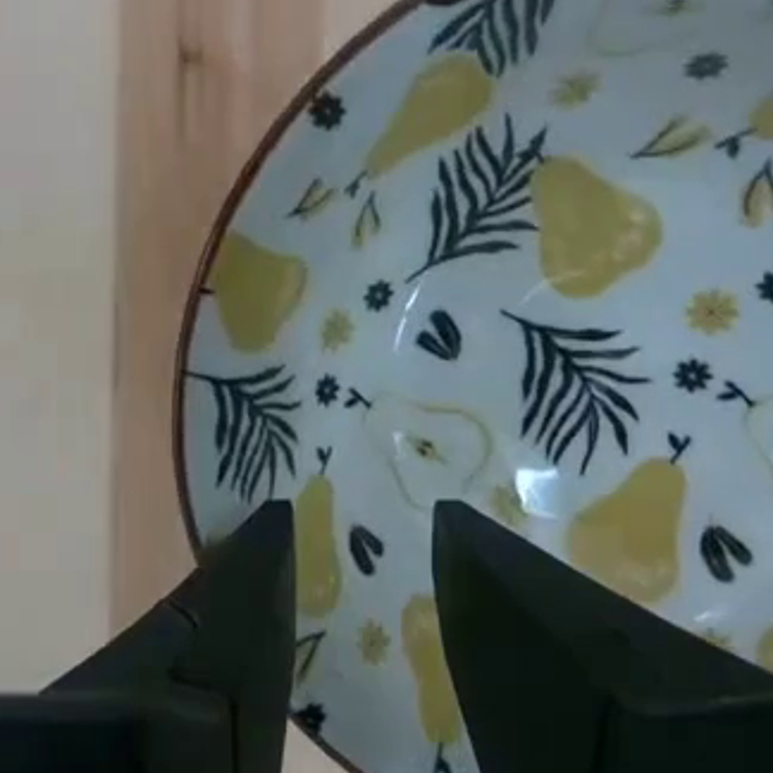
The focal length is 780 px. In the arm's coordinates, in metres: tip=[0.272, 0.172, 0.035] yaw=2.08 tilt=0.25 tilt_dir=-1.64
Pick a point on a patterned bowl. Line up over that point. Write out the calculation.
Patterned bowl: pixel (623, 297)
Going straight down, the gripper lands at: (387, 457)
Offset right in the picture: about 0.039 m
Offset up in the picture: about 0.030 m
Picture right, in the arm's axes = (cos(yaw), sin(yaw)) = (cos(2.08), sin(2.08)) = (-0.487, 0.873)
Picture up, in the arm's axes = (-sin(yaw), cos(yaw)) = (-0.873, -0.487)
Move = offset right * picture right + offset up * picture up = 0.039 * (-0.487, 0.873) + 0.030 * (-0.873, -0.487) = (-0.045, 0.019) m
Target = tip + move = (0.272, 0.172) + (-0.045, 0.019) = (0.227, 0.191) m
Length of the move = sqrt((-0.045)^2 + 0.019^2) = 0.049 m
Lined up to begin with (within 0.02 m)? 0.049 >= 0.02, so no
